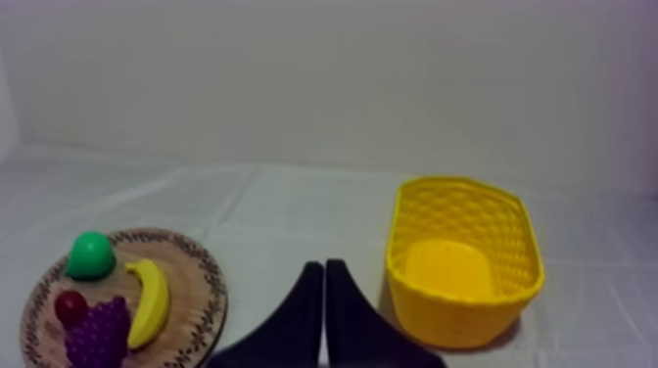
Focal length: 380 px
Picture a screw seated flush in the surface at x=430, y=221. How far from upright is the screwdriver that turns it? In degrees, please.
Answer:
81 deg
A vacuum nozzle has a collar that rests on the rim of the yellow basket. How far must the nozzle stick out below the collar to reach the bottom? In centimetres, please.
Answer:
10.5 cm
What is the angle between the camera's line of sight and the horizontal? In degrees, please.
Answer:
34 deg
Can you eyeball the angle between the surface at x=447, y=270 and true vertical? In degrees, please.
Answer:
89 deg
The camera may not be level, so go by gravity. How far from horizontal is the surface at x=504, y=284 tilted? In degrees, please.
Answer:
71 deg
